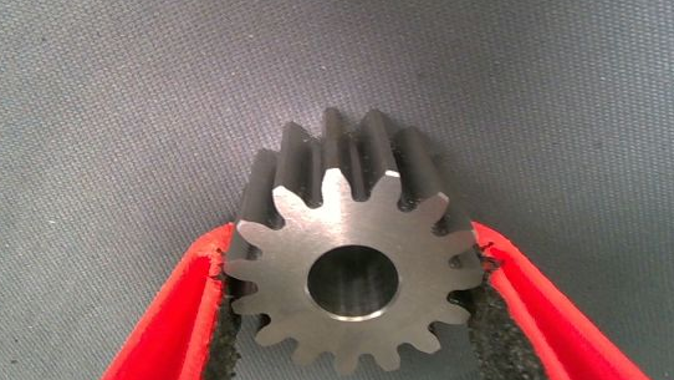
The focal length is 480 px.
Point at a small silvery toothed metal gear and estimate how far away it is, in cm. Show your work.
Pixel: (368, 283)
Edges: (241, 213), (482, 273)
Apparent span = √((482 - 241)² + (273 - 213)²) = 248 px
Physical span ≈ 4.0 cm
Distance from the camera = focal length × physical span / apparent span = 480 × 4.0 / 248 = 7.7 cm
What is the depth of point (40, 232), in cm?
10.3
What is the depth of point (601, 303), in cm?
10.8
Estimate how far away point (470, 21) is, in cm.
8.4
